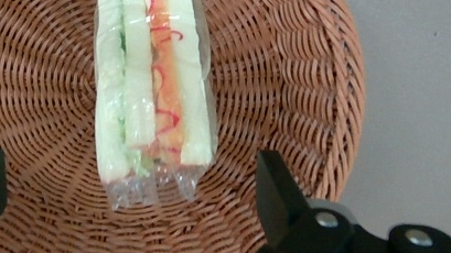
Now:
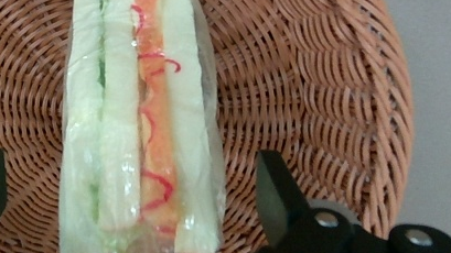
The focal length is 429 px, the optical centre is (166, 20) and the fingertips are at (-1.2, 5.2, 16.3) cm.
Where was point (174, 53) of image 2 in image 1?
[178, 26]
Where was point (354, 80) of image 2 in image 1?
[319, 53]
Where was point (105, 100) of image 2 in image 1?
[126, 60]
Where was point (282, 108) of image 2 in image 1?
[265, 80]
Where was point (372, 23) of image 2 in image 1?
[331, 6]
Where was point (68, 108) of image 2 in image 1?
[99, 66]
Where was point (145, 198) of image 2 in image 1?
[159, 125]
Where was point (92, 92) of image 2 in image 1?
[116, 55]
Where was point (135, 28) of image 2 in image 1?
[147, 8]
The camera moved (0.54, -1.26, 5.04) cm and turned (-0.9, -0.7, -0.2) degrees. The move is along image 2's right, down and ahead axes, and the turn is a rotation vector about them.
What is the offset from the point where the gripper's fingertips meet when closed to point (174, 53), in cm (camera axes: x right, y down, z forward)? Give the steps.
Same point in image 1: (178, 26)
Lens distortion: small
Without the rotation = (178, 26) rotated by (0.9, 0.7, 0.2) degrees = (183, 19)
Shift in y = 19 - 53 = -34 px
Pixels from centre = 19 - 20 = -1 px
Depth = (focal length × move down - pixels from centre × move ahead) / shift = (429 × (-1.26) - (-1) × 5.04) / (-34) = (-540.54 - (-5.04)) / (-34) = -535.5 / (-34) = 15.8 cm
Right of the camera = (x - centre x) × depth / focal length = (174 - 166) × 15.8 / 429 = 0.3 cm
Down from the camera = (y - centre y) × depth / focal length = (53 - 20) × 15.8 / 429 = 1.2 cm
Offset = (right, down, depth) - fingertips = (0.3, 1.2, 15.8) - (-1.2, 5.2, 16.3) = (1.5, -4.0, -0.5) cm
If I closed now, would that point be between the fingertips? no
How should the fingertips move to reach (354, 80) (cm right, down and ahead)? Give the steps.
Same point in image 1: (319, 53)
Lens distortion: small
Without the rotation = (319, 53) rotated by (0.9, 0.7, 0.2) degrees = (325, 47)
Shift in y = 47 - 80 = -33 px
Pixels from centre = 47 - 20 = 27 px
Depth = (focal length × move down - pixels from centre × move ahead) / shift = (429 × (-1.26) - 27 × 5.04) / (-33) = (-540.54 - 136.08) / (-33) = -676.62 / (-33) = 20.5 cm
Right of the camera = (x - centre x) × depth / focal length = (354 - 166) × 20.5 / 429 = 9.0 cm
Down from the camera = (y - centre y) × depth / focal length = (80 - 20) × 20.5 / 429 = 2.9 cm
Offset = (right, down, depth) - fingertips = (9.0, 2.9, 20.5) - (-1.2, 5.2, 16.3) = (10.2, -2.3, 4.2) cm
If I closed now, would that point be between the fingertips? no
